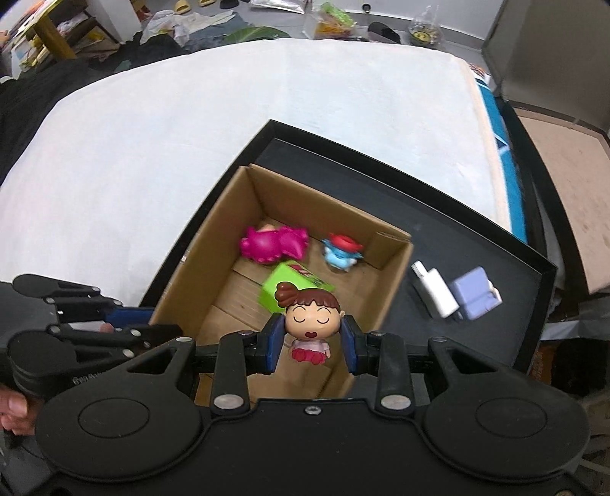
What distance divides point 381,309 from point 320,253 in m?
0.121

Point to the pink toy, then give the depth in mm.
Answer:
(273, 244), 278 mm

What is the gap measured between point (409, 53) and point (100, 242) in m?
0.611

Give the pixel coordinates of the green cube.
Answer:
(271, 294)

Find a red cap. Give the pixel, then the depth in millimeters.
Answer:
(345, 242), 257 millimeters

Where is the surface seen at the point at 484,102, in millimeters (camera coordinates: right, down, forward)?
(290, -255, 369)

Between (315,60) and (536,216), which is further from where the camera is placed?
(315,60)

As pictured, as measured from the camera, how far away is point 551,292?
257 mm

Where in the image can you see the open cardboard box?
(214, 229)

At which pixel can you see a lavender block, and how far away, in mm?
[475, 292], 254 mm

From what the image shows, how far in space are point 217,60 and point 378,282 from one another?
19.02 inches

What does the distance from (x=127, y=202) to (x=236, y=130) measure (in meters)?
0.196

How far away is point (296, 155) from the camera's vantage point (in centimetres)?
36.1

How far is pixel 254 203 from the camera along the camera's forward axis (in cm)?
28.5

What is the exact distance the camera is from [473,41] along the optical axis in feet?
3.367

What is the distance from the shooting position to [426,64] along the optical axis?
39.5 centimetres

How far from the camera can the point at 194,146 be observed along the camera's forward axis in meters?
0.372

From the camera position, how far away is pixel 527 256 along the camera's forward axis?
0.286m

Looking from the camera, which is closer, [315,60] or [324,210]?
[324,210]

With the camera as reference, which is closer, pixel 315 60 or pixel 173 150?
pixel 173 150

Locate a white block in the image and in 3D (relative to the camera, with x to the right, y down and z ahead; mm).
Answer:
(437,292), at (124, 40, 264)

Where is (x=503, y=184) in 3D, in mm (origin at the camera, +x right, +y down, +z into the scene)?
(267, -96, 327)

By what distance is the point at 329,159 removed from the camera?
1.163ft
